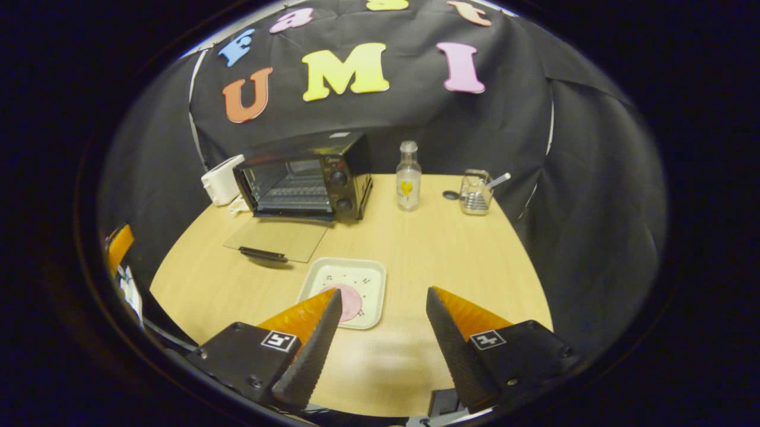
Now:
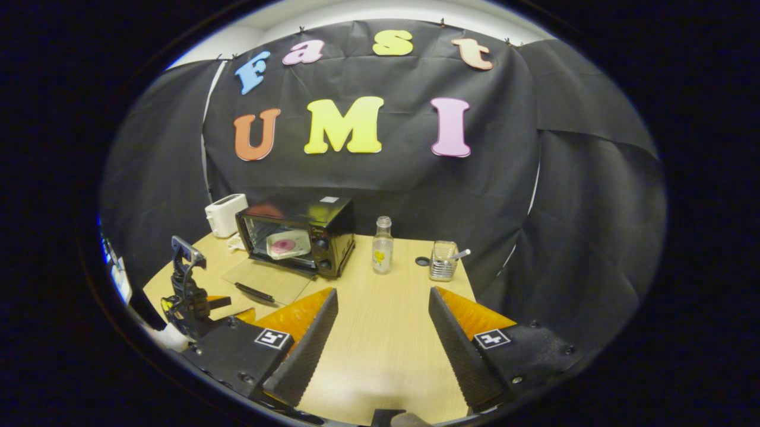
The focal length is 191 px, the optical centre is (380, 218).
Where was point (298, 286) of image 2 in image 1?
[313, 238]
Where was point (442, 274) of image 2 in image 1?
[476, 207]
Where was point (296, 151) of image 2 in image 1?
[294, 101]
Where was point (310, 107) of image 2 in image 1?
[305, 59]
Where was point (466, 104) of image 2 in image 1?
[474, 49]
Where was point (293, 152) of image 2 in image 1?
[291, 102]
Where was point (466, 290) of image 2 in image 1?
[504, 224]
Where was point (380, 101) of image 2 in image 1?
[382, 46]
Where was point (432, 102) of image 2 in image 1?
[438, 45]
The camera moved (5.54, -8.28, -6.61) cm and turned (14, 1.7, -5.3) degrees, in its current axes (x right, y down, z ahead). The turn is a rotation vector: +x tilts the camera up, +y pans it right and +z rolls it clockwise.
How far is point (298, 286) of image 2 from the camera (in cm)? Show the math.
Same point in image 1: (313, 238)
Lens distortion: too large to triangulate
Estimated depth ≈ 47.4 cm
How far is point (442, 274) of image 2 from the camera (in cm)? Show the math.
Same point in image 1: (476, 207)
Lens distortion: too large to triangulate
Estimated depth ≈ 49.7 cm
